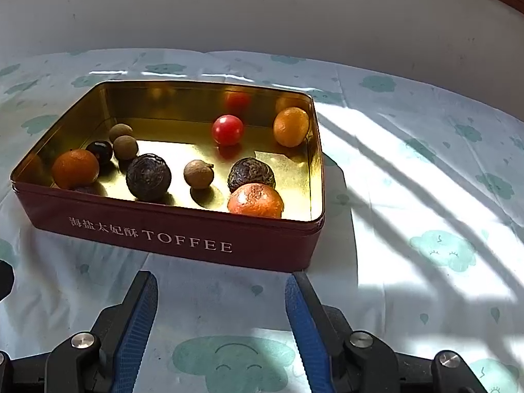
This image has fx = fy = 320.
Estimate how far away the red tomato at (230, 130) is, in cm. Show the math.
Actual size ≈ 3.1 cm
Edges: (211, 130), (243, 130)
Size in pixels = 243 − 211 = 32 px
Depth = focal length × actual size ÷ size in pixels = 320 × 3.1 ÷ 32 = 31.0 cm
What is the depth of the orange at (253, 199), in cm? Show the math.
Actual size ≈ 3.7 cm
Edges: (230, 197), (283, 202)
Size in pixels = √((283 − 230)² + (202 − 197)²) = 53 px
Depth = focal length × actual size ÷ size in pixels = 320 × 3.7 ÷ 53 = 22.3 cm
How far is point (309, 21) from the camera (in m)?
0.545
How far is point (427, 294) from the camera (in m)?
0.190
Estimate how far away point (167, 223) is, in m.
0.196
